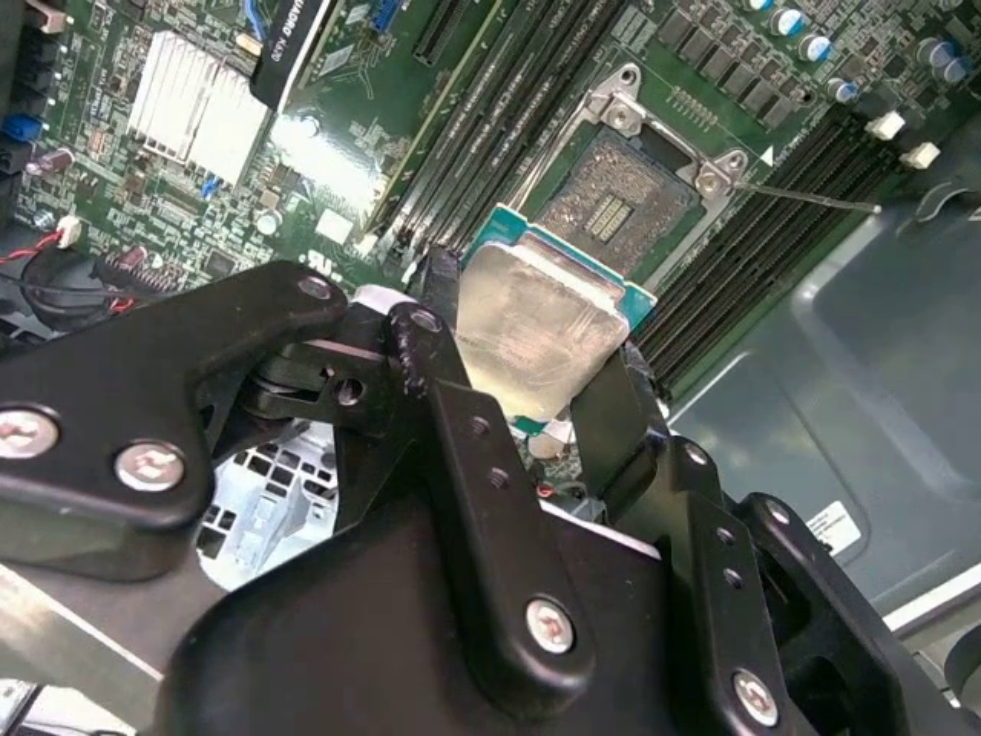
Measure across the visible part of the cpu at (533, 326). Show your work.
Actual size ≈ 4.2 cm
Endpoints: (458, 279), (599, 368)
Size in the image = √((599 − 458)² + (368 − 279)²) = 167 px
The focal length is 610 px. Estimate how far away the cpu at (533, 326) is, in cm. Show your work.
Distance = focal length × actual size / size in the image = 610 × 4.2 / 167 = 15.3 cm
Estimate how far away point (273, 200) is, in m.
0.253
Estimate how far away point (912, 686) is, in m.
0.084
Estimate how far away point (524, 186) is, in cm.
24.8
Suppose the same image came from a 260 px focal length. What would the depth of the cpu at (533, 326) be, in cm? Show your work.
Distance = focal length × actual size / size in the image = 260 × 4.2 / 167 = 6.5 cm
